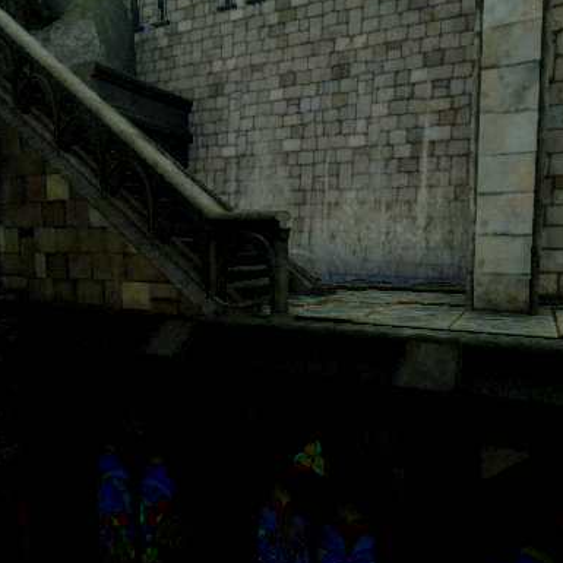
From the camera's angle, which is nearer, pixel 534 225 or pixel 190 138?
pixel 534 225

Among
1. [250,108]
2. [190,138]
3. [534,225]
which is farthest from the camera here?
[190,138]

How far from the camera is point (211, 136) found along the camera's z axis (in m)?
12.9

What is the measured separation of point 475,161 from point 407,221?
169 inches

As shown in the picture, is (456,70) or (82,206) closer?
(82,206)

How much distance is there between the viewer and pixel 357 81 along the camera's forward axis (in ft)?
35.8

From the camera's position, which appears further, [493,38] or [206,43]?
[206,43]

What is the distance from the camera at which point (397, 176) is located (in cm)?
1033

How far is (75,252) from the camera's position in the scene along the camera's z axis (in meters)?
7.10

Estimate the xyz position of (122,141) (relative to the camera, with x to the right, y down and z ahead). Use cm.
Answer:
(-213, -190, 662)

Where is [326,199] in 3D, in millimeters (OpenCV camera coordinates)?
(1126, -1942, 11144)

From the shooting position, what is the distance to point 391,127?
34.3 feet

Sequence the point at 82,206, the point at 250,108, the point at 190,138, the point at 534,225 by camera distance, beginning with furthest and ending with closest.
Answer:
the point at 190,138 > the point at 250,108 > the point at 82,206 > the point at 534,225

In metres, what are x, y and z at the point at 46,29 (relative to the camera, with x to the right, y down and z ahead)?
(-5.76, -6.22, 12.31)

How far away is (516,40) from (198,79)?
9.53m

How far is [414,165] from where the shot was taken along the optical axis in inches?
399

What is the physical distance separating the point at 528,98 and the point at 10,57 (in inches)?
296

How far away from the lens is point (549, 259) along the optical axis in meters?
6.48

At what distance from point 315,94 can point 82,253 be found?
23.2 feet

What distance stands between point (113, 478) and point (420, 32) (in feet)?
36.5

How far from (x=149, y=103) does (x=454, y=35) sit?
7344 mm

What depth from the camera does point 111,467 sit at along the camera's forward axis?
29.2ft

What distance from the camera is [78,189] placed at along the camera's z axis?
696 centimetres
